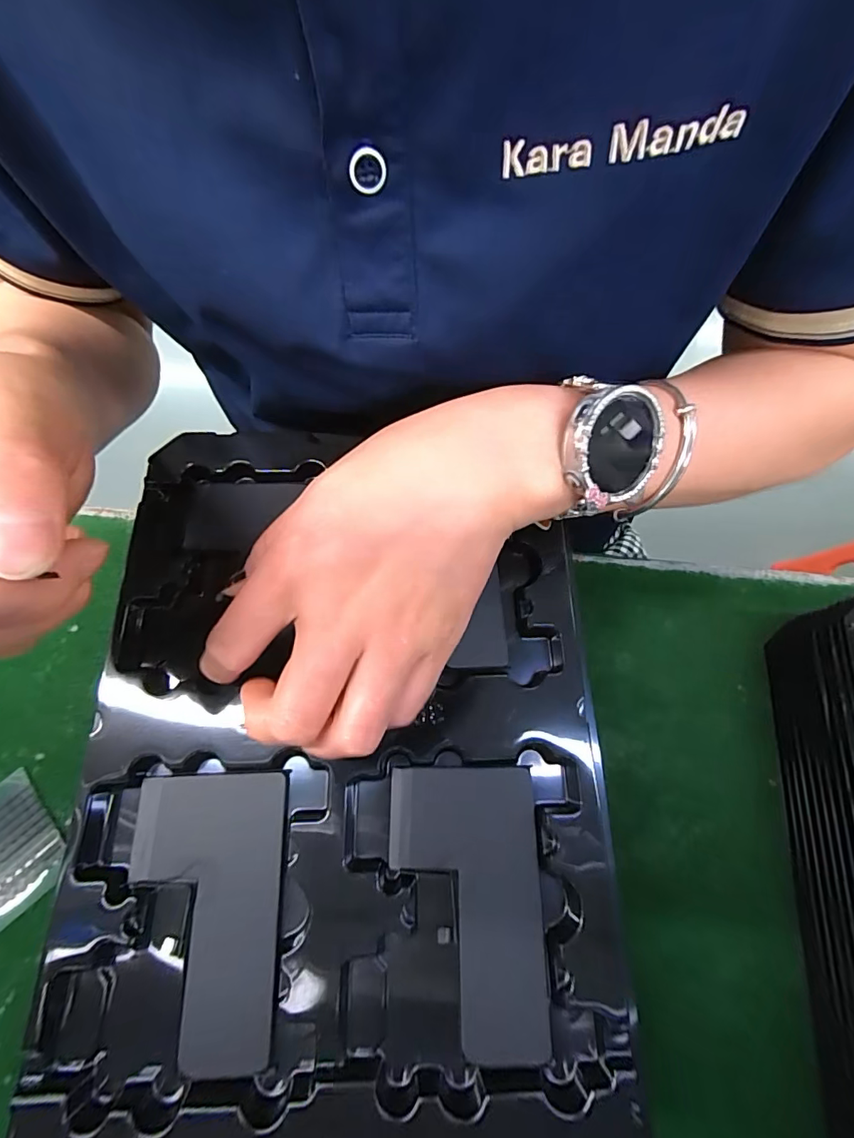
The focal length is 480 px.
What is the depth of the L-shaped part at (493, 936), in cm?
18.2
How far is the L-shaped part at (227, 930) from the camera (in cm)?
18.0
